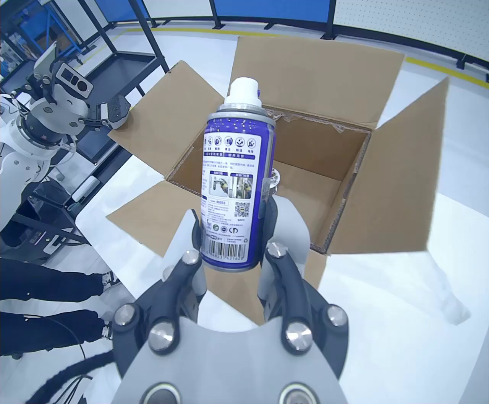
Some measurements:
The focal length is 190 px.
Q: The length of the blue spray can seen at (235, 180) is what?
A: 11.0 centimeters
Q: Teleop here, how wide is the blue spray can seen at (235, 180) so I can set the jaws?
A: 3.9 centimeters
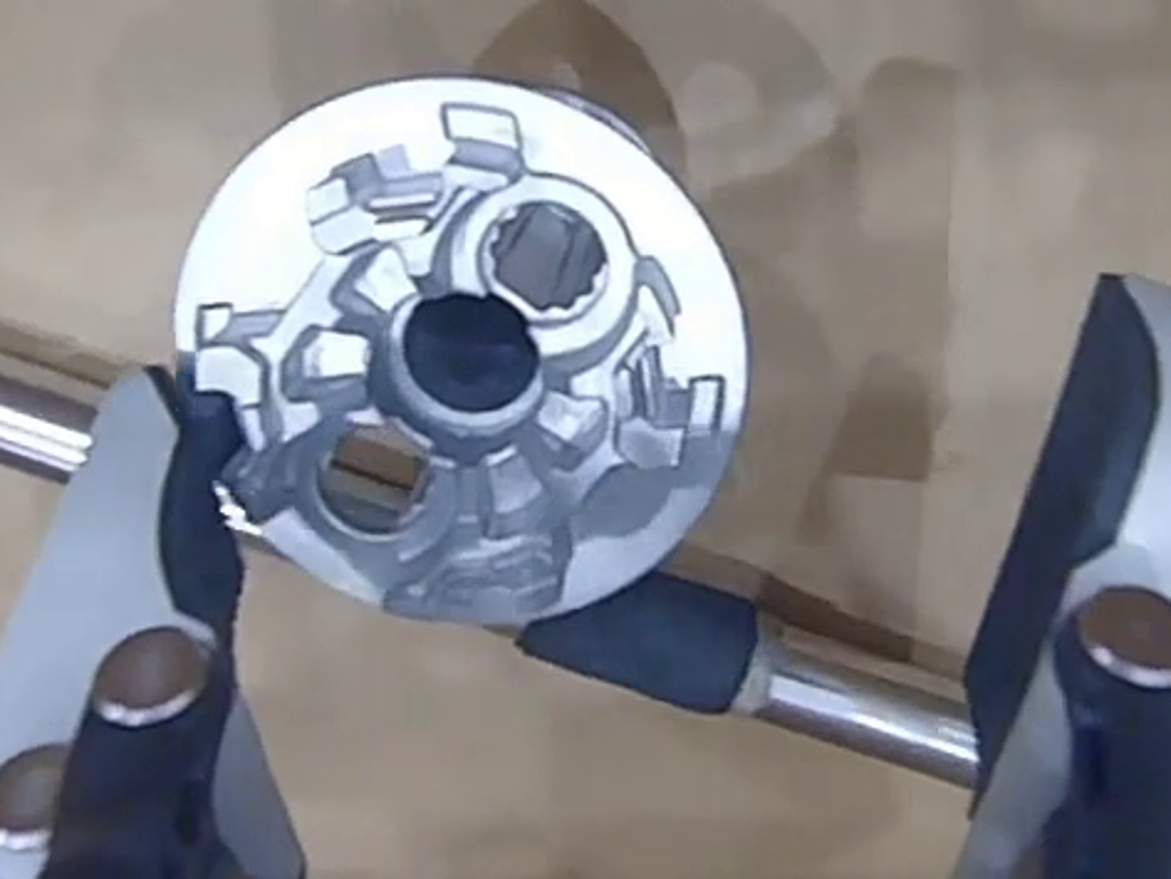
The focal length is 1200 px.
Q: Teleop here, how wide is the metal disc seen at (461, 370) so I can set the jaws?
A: 5.1 centimeters
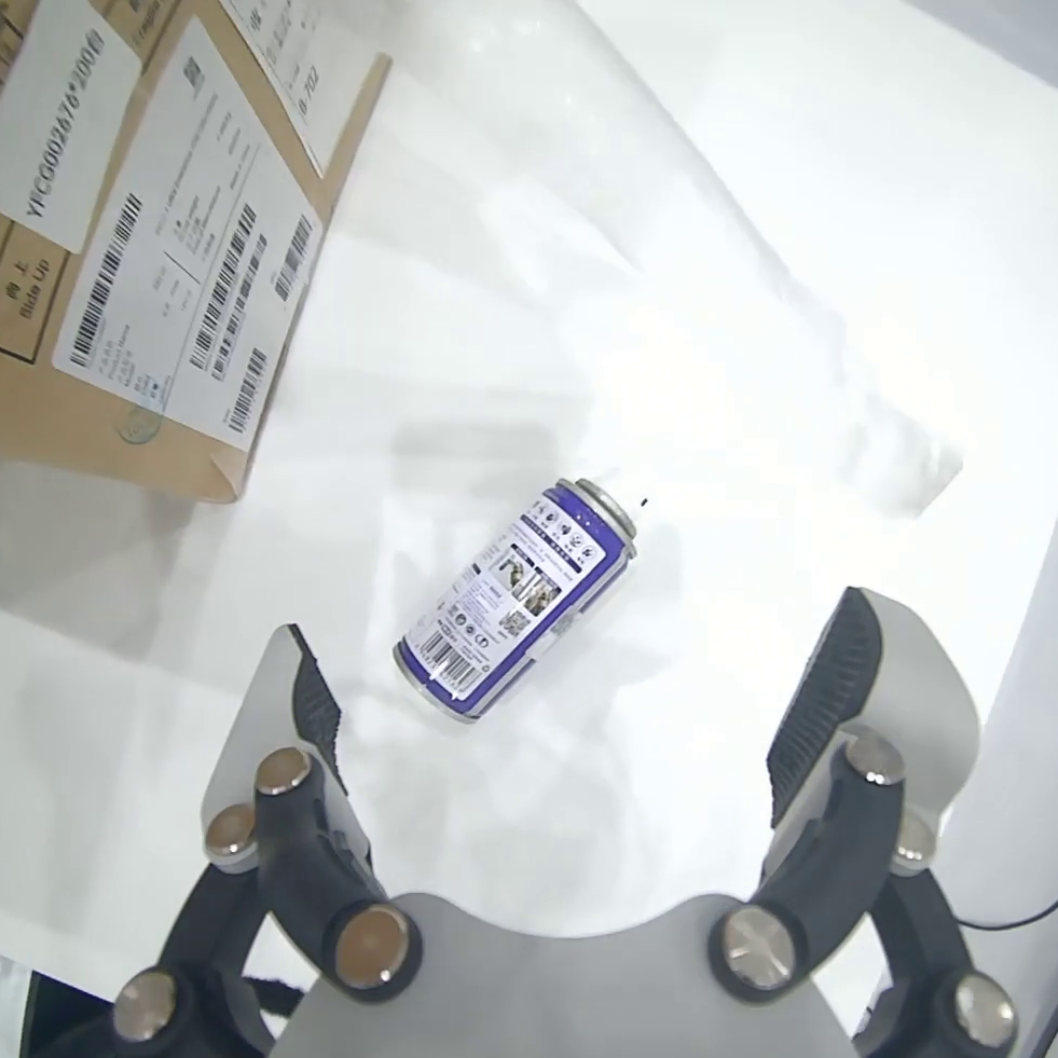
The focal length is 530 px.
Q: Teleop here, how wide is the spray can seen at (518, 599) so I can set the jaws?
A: 4.1 centimeters
